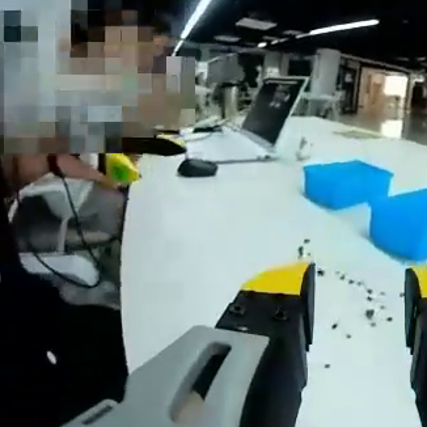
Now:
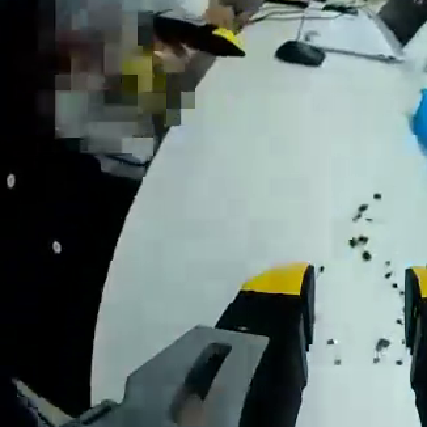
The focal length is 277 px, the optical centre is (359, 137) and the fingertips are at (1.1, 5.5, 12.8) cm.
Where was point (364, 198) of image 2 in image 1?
[298, 245]
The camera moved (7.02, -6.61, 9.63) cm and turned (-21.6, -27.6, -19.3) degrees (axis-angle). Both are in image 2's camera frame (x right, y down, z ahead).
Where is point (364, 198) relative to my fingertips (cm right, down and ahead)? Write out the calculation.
Same point in image 1: (298, 245)
Lens distortion: too large to triangulate
Depth ≈ 29.9 cm
Right of the camera = (x − centre x) × depth ÷ focal length = (364 − 359) × 29.9 ÷ 277 = 0.5 cm
Down from the camera = (y − centre y) × depth ÷ focal length = (198 − 137) × 29.9 ÷ 277 = 6.6 cm
Offset = (right, down, depth) − fingertips = (0.5, 6.6, 29.9) − (1.1, 5.5, 12.8) = (-0.6, 1.1, 17.1) cm
Between the fingers? no
